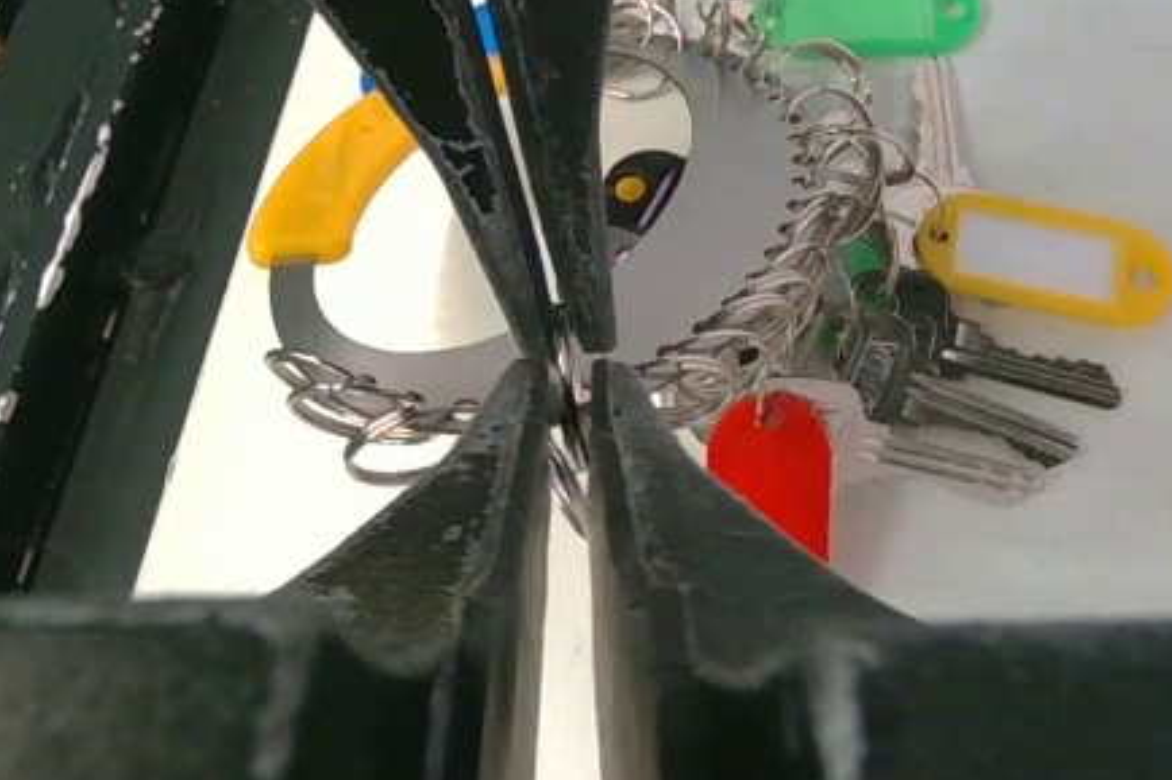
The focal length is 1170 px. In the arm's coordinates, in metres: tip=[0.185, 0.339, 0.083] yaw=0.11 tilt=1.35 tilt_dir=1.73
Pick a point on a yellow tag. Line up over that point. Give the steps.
Yellow tag: pixel (1068, 263)
Spot straight below the gripper: (645, 522)
Gap right in the picture ≈ 0.085 m
Gap up in the picture ≈ 0.047 m
Picture right, in the arm's axes = (cos(yaw), sin(yaw)) = (cos(0.11), sin(0.11)) = (0.994, 0.110)
Picture up, in the arm's axes = (-sin(yaw), cos(yaw)) = (-0.110, 0.994)
Move = gap right · picture right + gap up · picture up = 0.085 · (0.994, 0.110) + 0.047 · (-0.110, 0.994) = (0.079, 0.056) m
Goal = tip + move = (0.185, 0.339) + (0.079, 0.056) = (0.264, 0.395) m
Length of the move = √(0.079² + 0.056²) = 0.097 m
Lined up already (within 0.02 m)? 0.097 ≥ 0.02, so no
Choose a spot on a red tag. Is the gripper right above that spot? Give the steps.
Red tag: pixel (773, 441)
Spot straight below the gripper: (645, 522)
Gap right in the picture ≈ 0.025 m
Gap up in the picture ≈ 0.008 m
Picture right, in the arm's axes = (cos(yaw), sin(yaw)) = (cos(0.11), sin(0.11)) = (0.994, 0.110)
Picture up, in the arm's axes = (-sin(yaw), cos(yaw)) = (-0.110, 0.994)
Move = gap right · picture right + gap up · picture up = 0.025 · (0.994, 0.110) + 0.008 · (-0.110, 0.994) = (0.024, 0.011) m
Goal = tip + move = (0.185, 0.339) + (0.024, 0.011) = (0.209, 0.350) m
Length of the move = √(0.024² + 0.011²) = 0.026 m
Lined up (within 0.02 m)? 0.026 ≥ 0.02, so no
